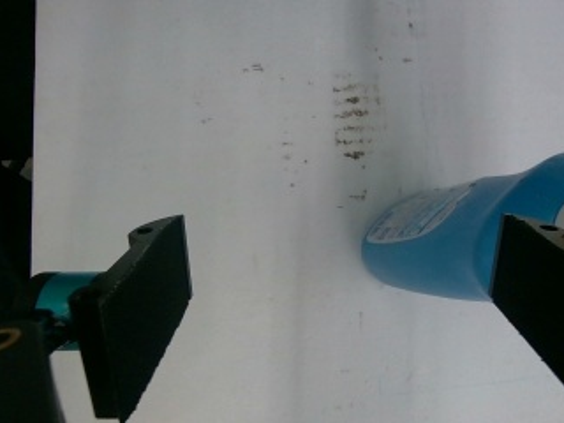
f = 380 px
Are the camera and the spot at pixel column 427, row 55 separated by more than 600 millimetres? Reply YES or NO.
NO.

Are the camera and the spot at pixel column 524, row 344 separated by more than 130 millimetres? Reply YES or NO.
YES.

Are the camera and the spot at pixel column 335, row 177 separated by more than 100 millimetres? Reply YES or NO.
YES.

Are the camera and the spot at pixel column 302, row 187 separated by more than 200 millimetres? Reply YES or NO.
YES.

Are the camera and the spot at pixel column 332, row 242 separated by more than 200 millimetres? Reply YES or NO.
YES.

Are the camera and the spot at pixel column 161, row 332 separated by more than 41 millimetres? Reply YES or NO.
YES.

